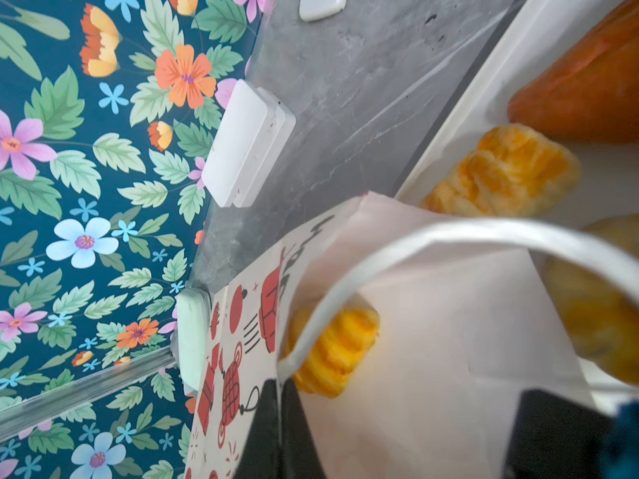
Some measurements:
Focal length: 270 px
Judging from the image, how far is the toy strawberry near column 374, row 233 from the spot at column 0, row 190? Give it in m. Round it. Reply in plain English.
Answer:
I don't see any toy strawberry in this image.
Find a ridged golden-orange toy pastry and give the pixel.
Answer:
column 503, row 174
